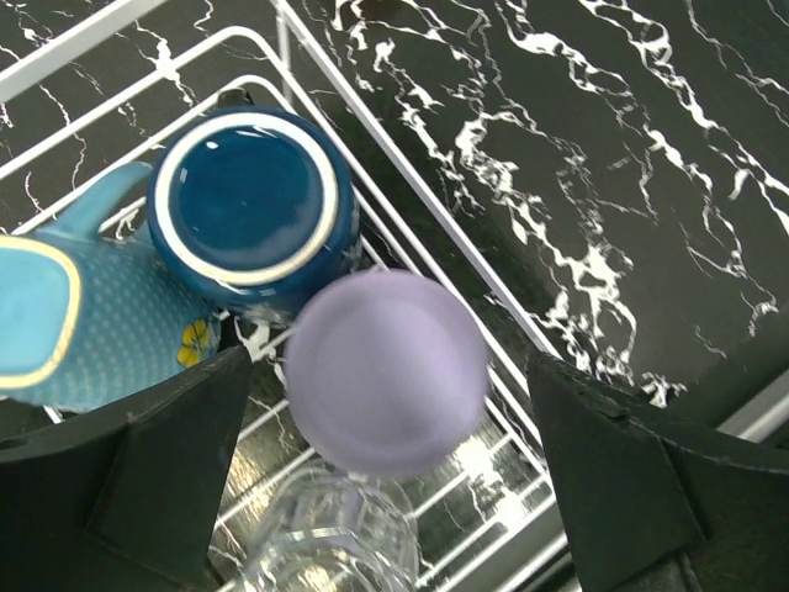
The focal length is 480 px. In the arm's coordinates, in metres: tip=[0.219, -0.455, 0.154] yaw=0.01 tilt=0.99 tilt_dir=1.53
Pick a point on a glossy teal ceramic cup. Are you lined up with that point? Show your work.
Glossy teal ceramic cup: pixel (100, 323)
Going straight down, the gripper lands at: (390, 362)
Error right in the picture ≈ -0.101 m
Error up in the picture ≈ 0.012 m
Picture right, in the arm's axes = (cos(yaw), sin(yaw)) = (cos(0.01), sin(0.01)) = (1.000, 0.010)
Picture up, in the arm's axes = (-sin(yaw), cos(yaw)) = (-0.010, 1.000)
Move = error right × picture right + error up × picture up = -0.101 × (1.000, 0.010) + 0.012 × (-0.010, 1.000) = (-0.101, 0.011) m
New position = tip + move = (0.219, -0.455) + (-0.101, 0.011) = (0.118, -0.444) m
Distance to move = √((-0.101)² + 0.011²) = 0.102 m
Lined up (within 0.02 m)? 0.102 ≥ 0.02, so no
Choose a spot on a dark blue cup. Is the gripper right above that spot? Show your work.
Dark blue cup: pixel (253, 209)
Going straight down, the gripper lands at: (390, 362)
Error right in the picture ≈ -0.053 m
Error up in the picture ≈ 0.060 m
Picture right, in the arm's axes = (cos(yaw), sin(yaw)) = (cos(0.01), sin(0.01)) = (1.000, 0.010)
Picture up, in the arm's axes = (-sin(yaw), cos(yaw)) = (-0.010, 1.000)
Move = error right × picture right + error up × picture up = -0.053 × (1.000, 0.010) + 0.060 × (-0.010, 1.000) = (-0.054, 0.059) m
New position = tip + move = (0.219, -0.455) + (-0.054, 0.059) = (0.165, -0.396) m
Distance to move = √((-0.054)² + 0.059²) = 0.080 m
Lined up (within 0.02 m)? 0.080 ≥ 0.02, so no
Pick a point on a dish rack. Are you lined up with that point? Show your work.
Dish rack: pixel (486, 512)
Going straight down, the gripper lands at: (390, 362)
Error right in the picture ≈ 0.066 m
Error up in the picture ≈ -0.089 m
Picture right, in the arm's axes = (cos(yaw), sin(yaw)) = (cos(0.01), sin(0.01)) = (1.000, 0.010)
Picture up, in the arm's axes = (-sin(yaw), cos(yaw)) = (-0.010, 1.000)
Move = error right × picture right + error up × picture up = 0.066 × (1.000, 0.010) + (-0.089) × (-0.010, 1.000) = (0.067, -0.088) m
New position = tip + move = (0.219, -0.455) + (0.067, -0.088) = (0.286, -0.543) m
Distance to move = √(0.067² + (-0.088)²) = 0.111 m
Lined up (within 0.02 m)? 0.111 ≥ 0.02, so no
